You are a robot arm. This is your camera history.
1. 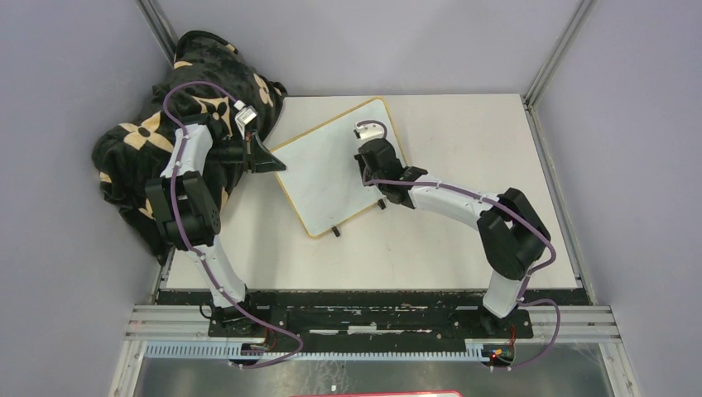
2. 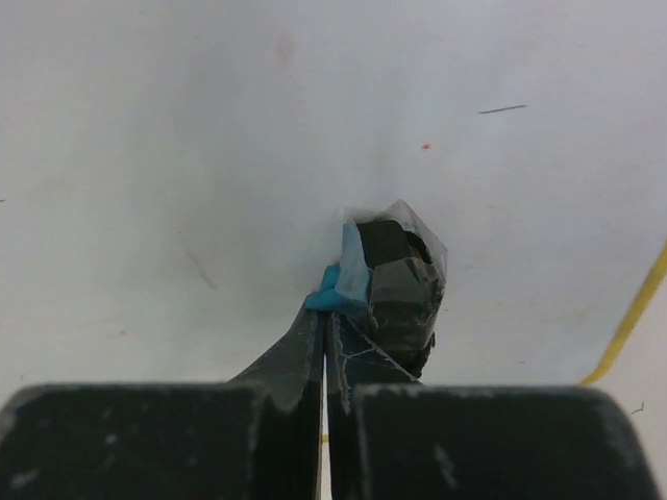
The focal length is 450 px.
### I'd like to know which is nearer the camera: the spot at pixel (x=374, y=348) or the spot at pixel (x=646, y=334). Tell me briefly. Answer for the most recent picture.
The spot at pixel (x=374, y=348), I think.

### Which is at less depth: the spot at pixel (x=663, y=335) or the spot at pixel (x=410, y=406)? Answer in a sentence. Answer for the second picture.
The spot at pixel (x=410, y=406) is closest.

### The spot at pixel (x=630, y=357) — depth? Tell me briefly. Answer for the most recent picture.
10.2 inches or so.

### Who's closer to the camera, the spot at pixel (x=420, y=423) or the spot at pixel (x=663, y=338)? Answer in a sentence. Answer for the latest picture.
It's the spot at pixel (x=420, y=423).

